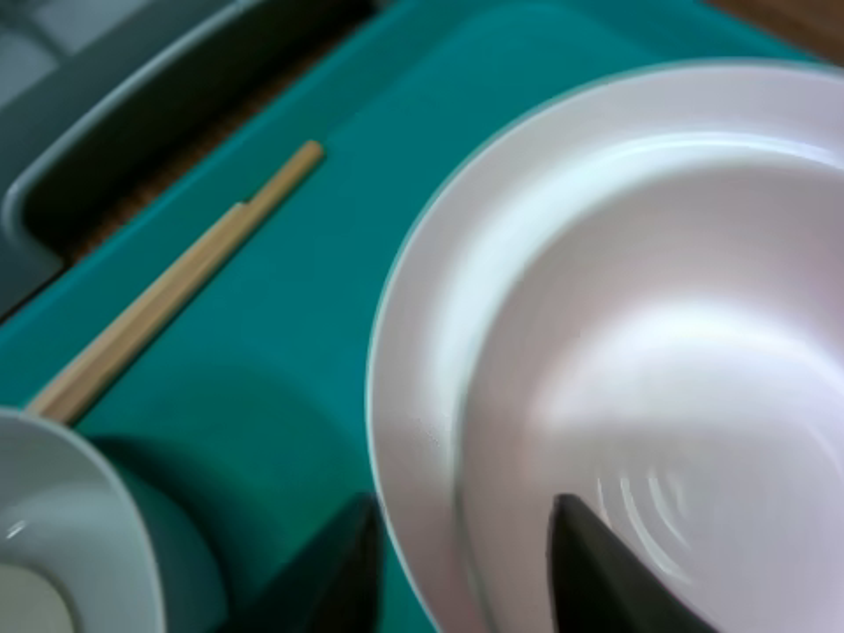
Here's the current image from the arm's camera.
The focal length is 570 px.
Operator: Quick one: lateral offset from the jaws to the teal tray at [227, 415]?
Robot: Left 7.1 cm.
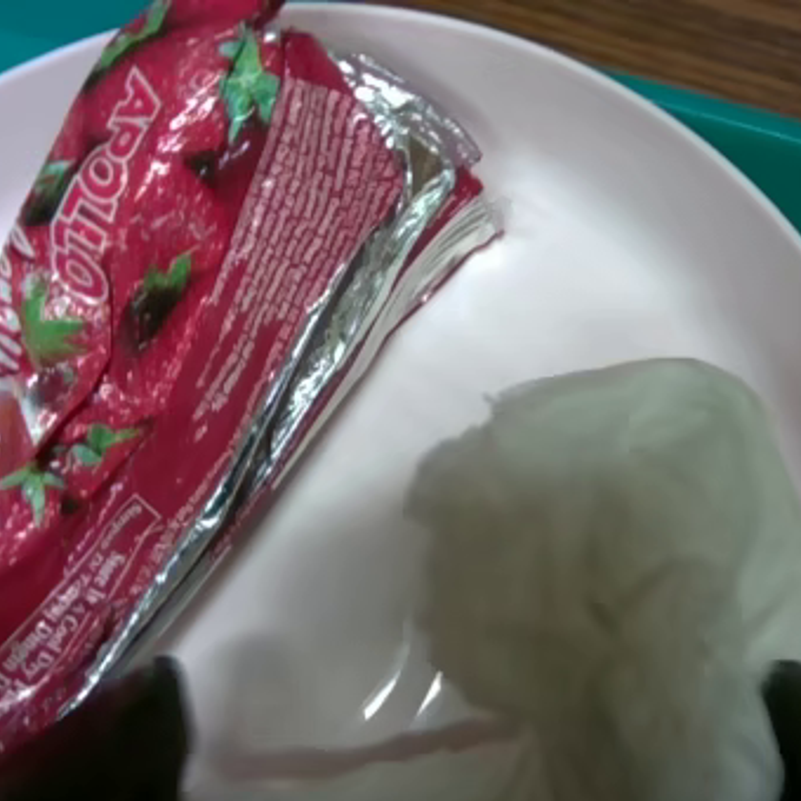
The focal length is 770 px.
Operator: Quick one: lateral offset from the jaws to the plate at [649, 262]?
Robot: Right 2.7 cm.
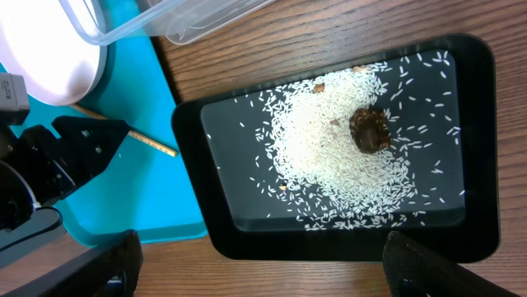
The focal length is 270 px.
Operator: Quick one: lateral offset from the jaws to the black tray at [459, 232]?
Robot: Right 18.5 cm.
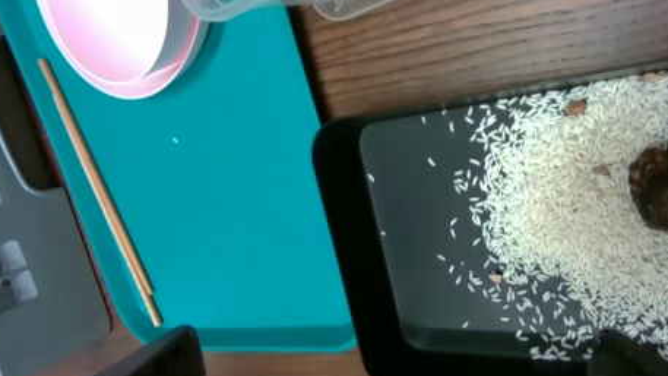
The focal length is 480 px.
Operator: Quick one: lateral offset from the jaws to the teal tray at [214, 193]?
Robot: Left 14.9 cm.
